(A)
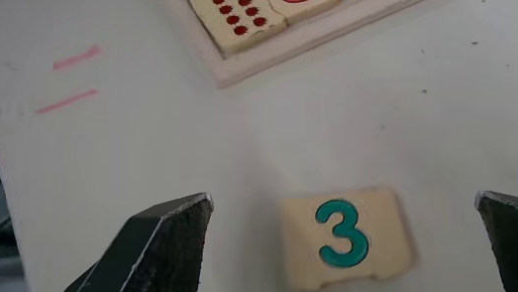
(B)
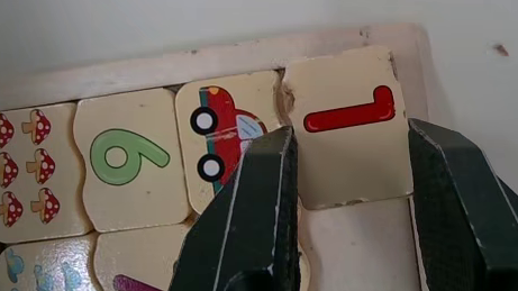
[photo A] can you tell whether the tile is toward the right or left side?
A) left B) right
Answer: B
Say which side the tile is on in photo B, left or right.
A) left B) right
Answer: A
